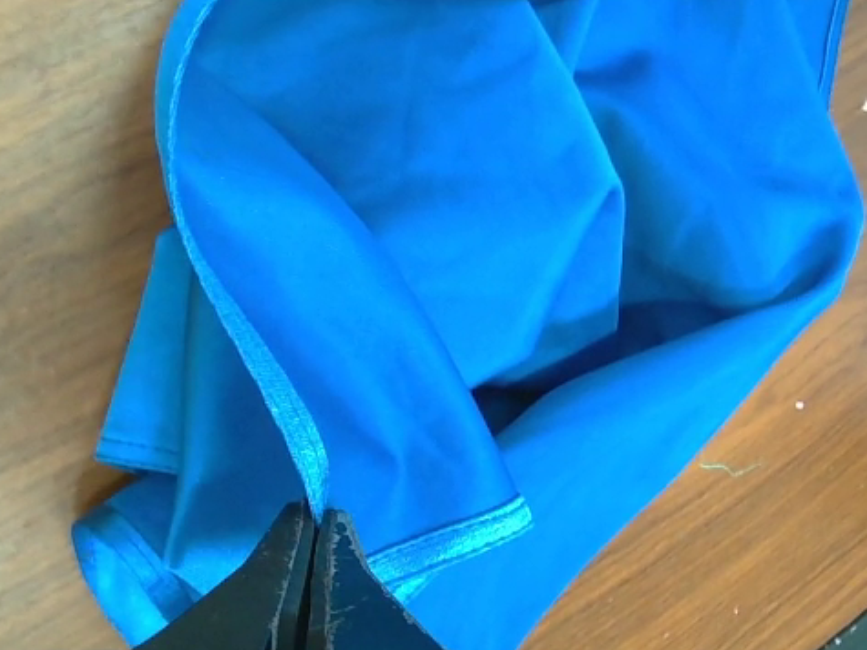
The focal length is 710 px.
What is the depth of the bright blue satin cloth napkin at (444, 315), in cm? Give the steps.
Actual span ≈ 21.3 cm
Edge pixels: (139, 315), (814, 315)
Span in the image = 814 − 139 = 675 px
Distance from the camera = focal length × actual span / span in the image = 710 × 21.3 / 675 = 22.4 cm
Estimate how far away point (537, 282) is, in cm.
20.9
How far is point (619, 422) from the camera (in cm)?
23.0
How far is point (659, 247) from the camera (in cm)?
24.2
